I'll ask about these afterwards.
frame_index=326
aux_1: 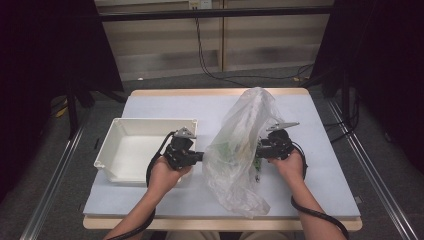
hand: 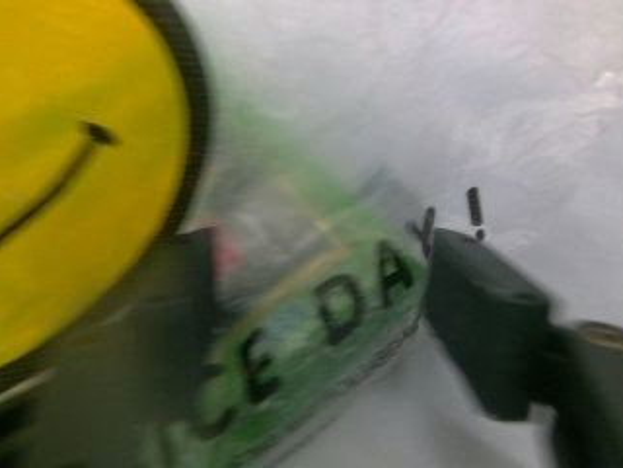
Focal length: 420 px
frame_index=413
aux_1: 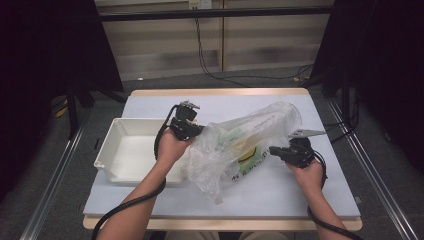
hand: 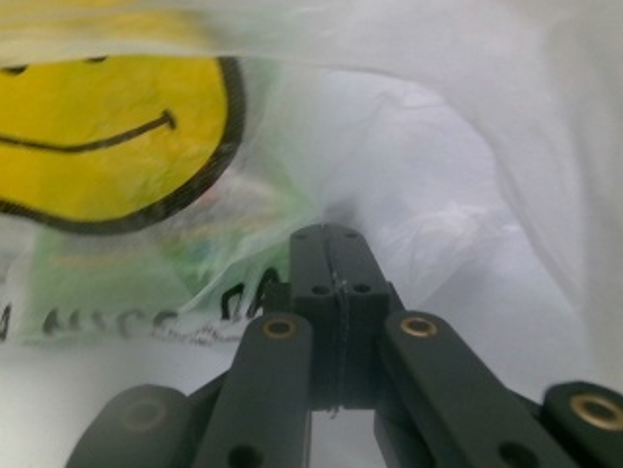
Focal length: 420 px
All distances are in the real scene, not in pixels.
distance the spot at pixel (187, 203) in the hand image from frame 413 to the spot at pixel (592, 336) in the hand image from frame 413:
0.179 m
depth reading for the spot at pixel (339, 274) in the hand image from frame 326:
0.113 m
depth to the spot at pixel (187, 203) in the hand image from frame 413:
0.170 m
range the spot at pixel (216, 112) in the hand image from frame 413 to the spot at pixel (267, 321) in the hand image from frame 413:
0.115 m
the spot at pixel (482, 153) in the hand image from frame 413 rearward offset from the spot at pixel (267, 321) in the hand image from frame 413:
0.107 m
